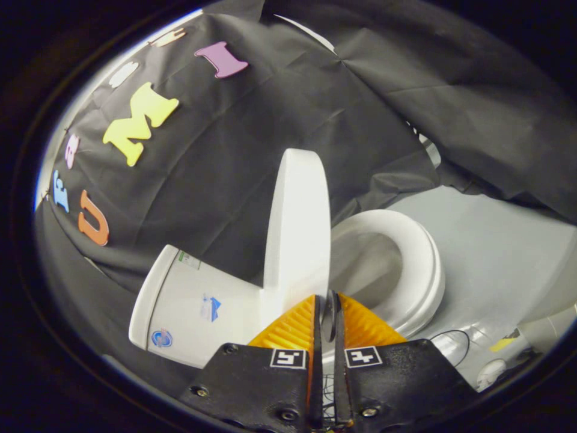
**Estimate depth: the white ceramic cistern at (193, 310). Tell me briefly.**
Close to 34.5 centimetres.

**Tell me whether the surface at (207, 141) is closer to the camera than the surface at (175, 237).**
Yep.

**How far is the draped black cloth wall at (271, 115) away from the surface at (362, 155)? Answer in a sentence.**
It's about 49.0 centimetres.

